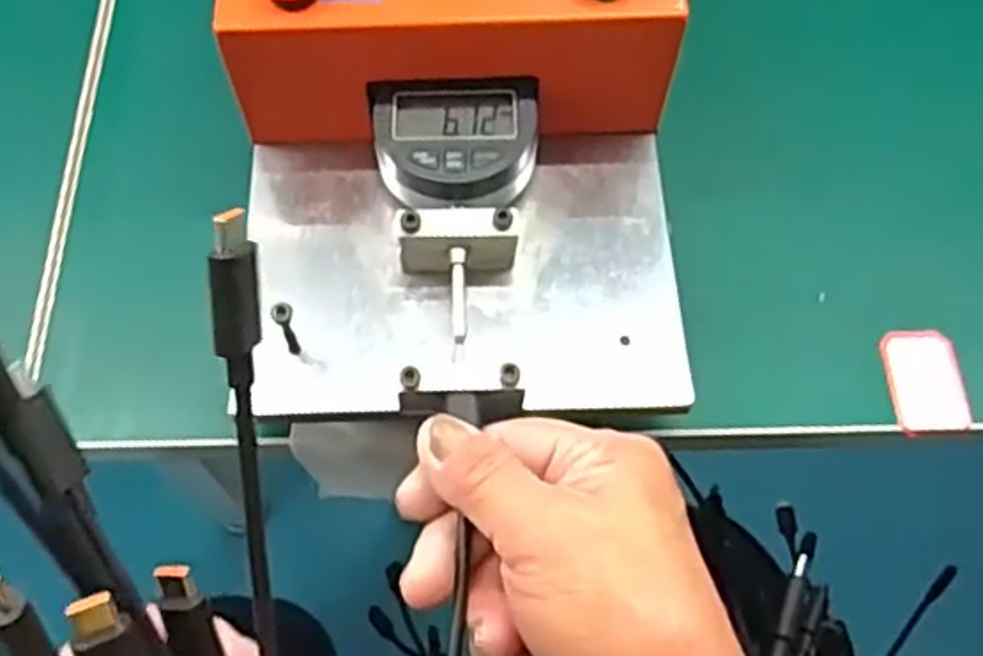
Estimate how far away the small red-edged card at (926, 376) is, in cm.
34.0
